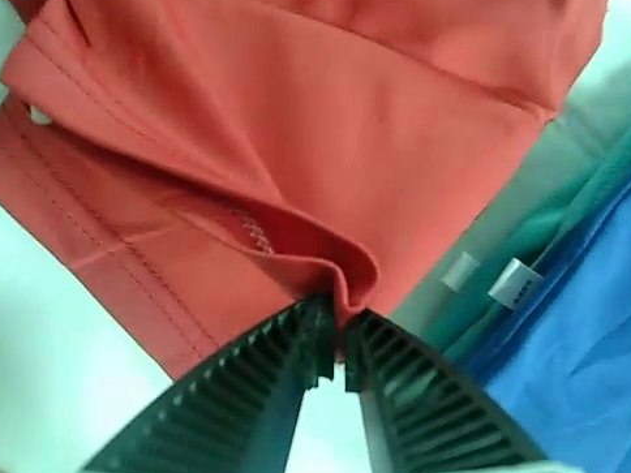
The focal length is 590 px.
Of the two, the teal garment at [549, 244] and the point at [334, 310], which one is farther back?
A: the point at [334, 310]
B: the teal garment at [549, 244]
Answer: B
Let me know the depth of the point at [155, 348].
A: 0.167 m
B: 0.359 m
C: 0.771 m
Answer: A
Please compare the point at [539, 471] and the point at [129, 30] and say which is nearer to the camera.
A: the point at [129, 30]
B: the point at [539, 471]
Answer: B
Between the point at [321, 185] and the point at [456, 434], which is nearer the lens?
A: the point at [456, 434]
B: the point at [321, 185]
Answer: A
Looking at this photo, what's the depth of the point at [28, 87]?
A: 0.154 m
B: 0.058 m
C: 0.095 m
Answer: A
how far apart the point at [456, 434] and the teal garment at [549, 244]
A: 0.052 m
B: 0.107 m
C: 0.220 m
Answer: B
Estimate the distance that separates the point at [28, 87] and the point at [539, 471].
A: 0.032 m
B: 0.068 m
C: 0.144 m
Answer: C
